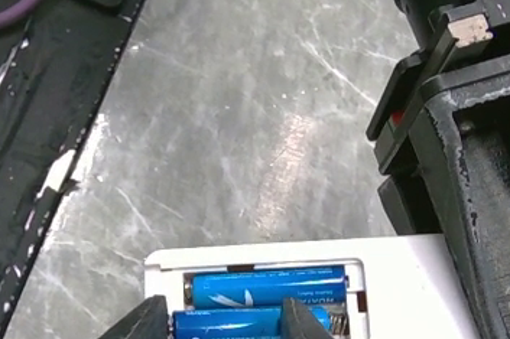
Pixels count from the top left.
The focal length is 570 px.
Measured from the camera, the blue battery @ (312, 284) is 155 millimetres away.
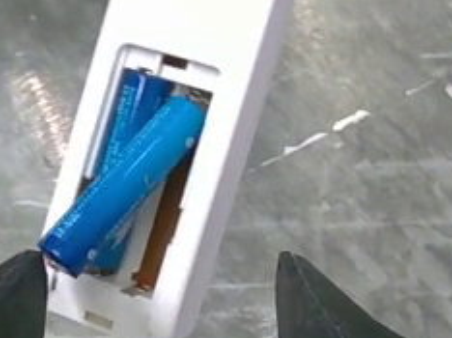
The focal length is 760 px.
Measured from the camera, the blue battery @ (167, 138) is 159 millimetres away.
